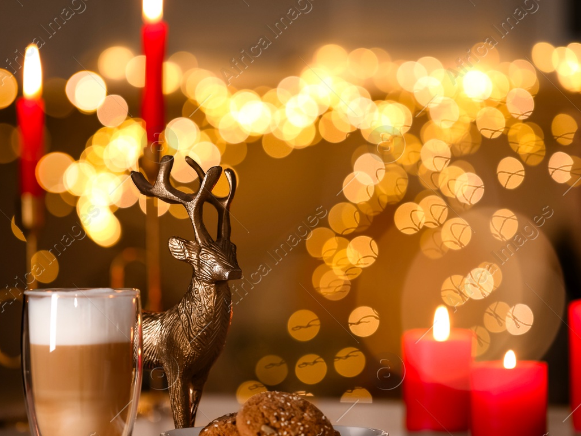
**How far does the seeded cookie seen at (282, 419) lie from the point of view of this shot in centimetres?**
The camera is separated from the seeded cookie seen at (282, 419) by 93.4 cm.

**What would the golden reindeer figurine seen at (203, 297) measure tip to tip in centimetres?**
At its longest, the golden reindeer figurine seen at (203, 297) measures roughly 20.3 cm.

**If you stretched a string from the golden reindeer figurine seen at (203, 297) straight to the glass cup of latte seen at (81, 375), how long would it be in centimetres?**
The golden reindeer figurine seen at (203, 297) and the glass cup of latte seen at (81, 375) are 14.8 cm apart.

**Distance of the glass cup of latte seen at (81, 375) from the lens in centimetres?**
The image puts the glass cup of latte seen at (81, 375) at a depth of 92.3 cm.

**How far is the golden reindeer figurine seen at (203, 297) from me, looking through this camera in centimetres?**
The camera sees the golden reindeer figurine seen at (203, 297) at a depth of 103.8 cm.

